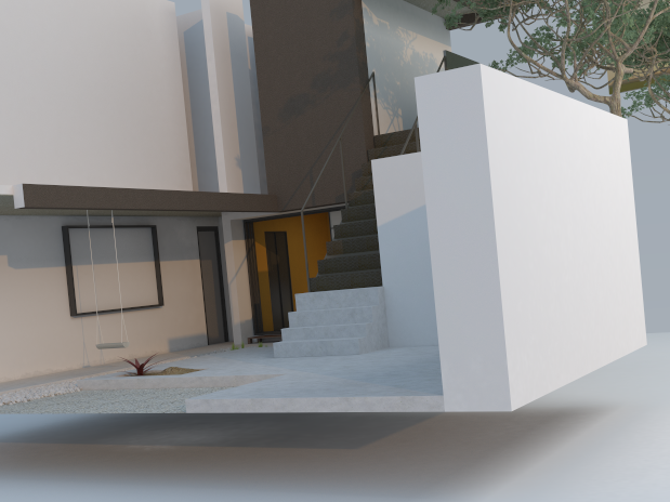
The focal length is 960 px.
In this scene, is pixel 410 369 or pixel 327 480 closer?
pixel 327 480

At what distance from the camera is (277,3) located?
48.0 feet

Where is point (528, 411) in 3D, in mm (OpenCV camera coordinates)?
(2098, 1747, 10446)

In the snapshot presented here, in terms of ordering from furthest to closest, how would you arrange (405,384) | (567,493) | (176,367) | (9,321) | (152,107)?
(152,107)
(9,321)
(176,367)
(405,384)
(567,493)

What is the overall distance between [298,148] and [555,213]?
7.22 m

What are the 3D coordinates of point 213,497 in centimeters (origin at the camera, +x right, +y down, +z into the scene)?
(-97, 196, 750)

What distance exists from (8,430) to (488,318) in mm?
8393

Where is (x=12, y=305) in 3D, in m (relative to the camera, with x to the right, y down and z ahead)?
(-4.28, 0.72, 12.42)

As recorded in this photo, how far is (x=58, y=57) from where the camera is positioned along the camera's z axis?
1366cm

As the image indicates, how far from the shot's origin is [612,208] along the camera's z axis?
9375 mm

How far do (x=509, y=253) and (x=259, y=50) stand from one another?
8944 mm

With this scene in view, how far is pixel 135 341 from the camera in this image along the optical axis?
14460mm

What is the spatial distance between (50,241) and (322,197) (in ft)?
13.1

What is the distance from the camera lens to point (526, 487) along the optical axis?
6.99 m

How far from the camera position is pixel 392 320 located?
1142 cm

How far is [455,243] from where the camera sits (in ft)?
21.9

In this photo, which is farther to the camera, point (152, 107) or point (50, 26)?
point (152, 107)

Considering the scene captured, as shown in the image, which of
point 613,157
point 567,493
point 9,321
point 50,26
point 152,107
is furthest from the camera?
point 152,107

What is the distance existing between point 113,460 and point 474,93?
5422mm

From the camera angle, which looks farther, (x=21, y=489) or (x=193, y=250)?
(x=193, y=250)

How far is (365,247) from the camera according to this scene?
486 inches

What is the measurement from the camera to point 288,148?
1458 cm

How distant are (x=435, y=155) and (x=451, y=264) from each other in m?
0.77
